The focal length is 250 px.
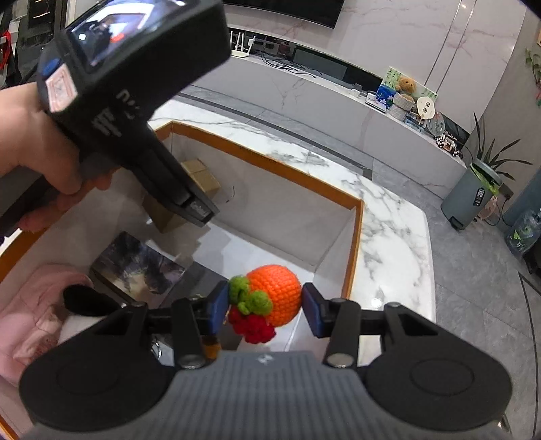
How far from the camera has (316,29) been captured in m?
1.352

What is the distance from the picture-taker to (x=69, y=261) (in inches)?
7.08

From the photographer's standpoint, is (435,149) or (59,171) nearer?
(59,171)

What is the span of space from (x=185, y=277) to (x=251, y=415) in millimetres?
207

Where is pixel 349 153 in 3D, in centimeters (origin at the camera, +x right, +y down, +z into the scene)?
(52.7, -47.0, 151.5)

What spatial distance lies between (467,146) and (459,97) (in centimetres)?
36.7

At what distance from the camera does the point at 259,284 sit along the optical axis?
0.456 feet

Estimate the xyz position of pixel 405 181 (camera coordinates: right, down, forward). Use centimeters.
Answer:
(93.4, -31.0, 151.0)

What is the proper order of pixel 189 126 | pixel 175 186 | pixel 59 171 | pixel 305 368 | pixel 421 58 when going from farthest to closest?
pixel 421 58 → pixel 189 126 → pixel 175 186 → pixel 59 171 → pixel 305 368

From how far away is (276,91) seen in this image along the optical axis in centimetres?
154.7

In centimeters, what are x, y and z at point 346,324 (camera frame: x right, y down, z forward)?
(2.7, 3.3, 7.8)

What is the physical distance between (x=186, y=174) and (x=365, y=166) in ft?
5.023

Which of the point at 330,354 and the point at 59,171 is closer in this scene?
the point at 330,354

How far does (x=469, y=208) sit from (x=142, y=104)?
175.4 cm

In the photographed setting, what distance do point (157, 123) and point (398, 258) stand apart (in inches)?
20.63

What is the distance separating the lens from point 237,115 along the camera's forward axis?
149.9 cm

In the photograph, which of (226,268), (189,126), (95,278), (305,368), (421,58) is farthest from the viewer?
(421,58)

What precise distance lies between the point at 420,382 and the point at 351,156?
5.286 feet

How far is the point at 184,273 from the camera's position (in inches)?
9.24

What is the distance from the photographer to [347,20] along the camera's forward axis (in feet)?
4.010

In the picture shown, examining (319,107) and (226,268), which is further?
(319,107)

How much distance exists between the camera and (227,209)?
305 millimetres

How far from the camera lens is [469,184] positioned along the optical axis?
1.191 metres
